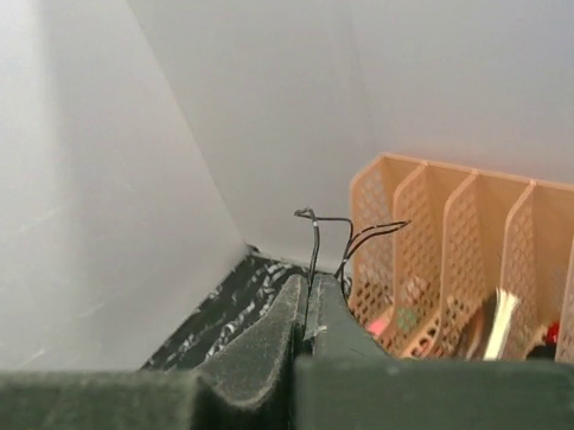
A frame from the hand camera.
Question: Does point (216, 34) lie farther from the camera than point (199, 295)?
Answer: no

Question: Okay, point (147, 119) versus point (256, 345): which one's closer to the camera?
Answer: point (256, 345)

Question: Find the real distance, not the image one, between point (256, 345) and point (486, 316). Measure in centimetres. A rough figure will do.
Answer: approximately 56 cm

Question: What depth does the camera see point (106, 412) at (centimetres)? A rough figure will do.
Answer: approximately 3 cm

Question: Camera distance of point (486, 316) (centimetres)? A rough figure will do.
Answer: approximately 59 cm

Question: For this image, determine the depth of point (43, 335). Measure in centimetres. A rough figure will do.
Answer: approximately 88 cm

